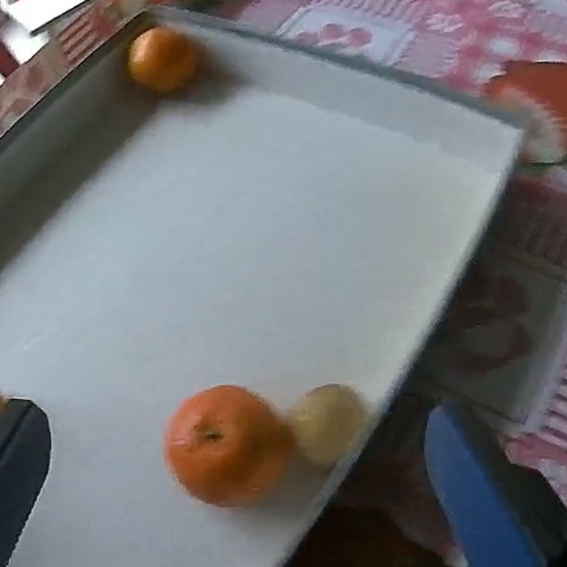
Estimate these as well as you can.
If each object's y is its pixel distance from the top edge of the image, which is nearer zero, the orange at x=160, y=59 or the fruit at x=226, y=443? the orange
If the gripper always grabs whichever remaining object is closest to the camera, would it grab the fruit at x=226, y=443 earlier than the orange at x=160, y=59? yes
